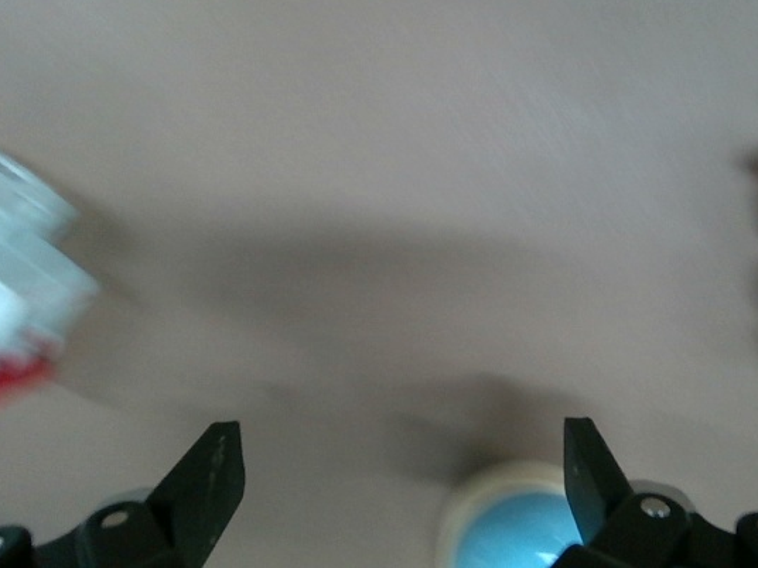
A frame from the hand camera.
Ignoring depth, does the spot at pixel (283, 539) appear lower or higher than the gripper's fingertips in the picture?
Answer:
lower
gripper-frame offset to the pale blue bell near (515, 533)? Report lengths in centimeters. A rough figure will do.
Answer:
4 to the right, 4 down, 1 forward
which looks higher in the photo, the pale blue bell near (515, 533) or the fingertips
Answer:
the fingertips
